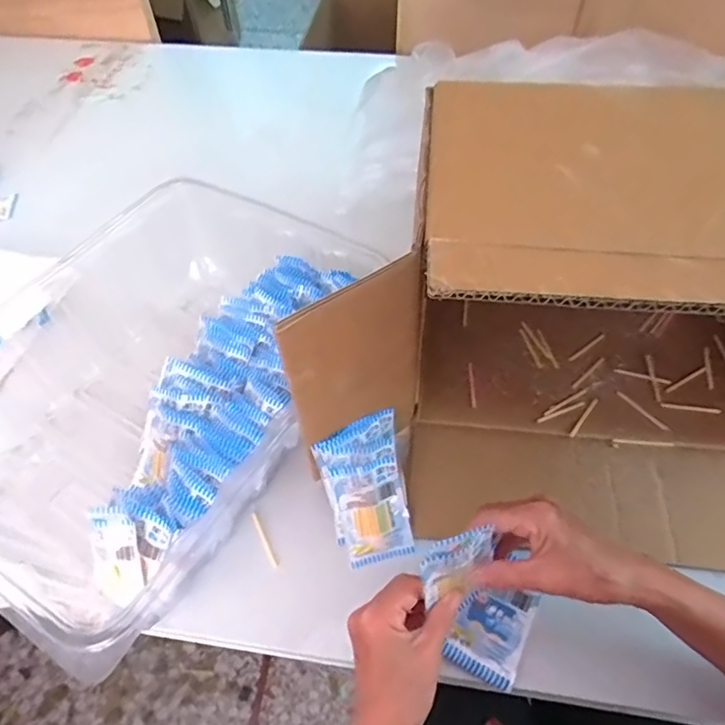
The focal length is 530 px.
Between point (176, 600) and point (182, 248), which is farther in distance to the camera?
point (182, 248)

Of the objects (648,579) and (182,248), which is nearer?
(648,579)

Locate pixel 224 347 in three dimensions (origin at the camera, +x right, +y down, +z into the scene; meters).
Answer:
(-0.151, -0.016, 0.580)

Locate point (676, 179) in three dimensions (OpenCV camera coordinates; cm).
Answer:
(34.1, -19.9, 57.7)

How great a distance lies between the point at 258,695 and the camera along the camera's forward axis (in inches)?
39.88

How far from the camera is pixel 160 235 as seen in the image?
702 mm

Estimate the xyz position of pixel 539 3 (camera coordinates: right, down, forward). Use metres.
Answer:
(0.348, -0.707, 1.047)

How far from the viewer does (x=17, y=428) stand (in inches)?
23.24

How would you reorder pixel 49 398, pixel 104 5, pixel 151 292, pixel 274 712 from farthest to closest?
pixel 104 5
pixel 274 712
pixel 151 292
pixel 49 398

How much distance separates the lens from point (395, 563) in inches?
20.13

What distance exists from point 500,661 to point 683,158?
51.7cm

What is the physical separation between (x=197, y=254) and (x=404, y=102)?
1.108 ft

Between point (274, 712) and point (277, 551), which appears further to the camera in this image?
point (274, 712)

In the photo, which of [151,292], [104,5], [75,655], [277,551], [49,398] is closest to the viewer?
[75,655]

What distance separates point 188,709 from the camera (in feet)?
3.29

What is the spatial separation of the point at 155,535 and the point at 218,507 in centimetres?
5.5

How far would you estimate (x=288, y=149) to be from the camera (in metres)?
0.84

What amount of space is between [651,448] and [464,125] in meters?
0.41

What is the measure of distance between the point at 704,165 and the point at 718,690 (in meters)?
0.48

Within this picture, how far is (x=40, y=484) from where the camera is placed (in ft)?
1.84

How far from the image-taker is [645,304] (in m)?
0.26

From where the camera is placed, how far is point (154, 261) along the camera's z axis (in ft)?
2.33

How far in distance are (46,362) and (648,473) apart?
2.231ft
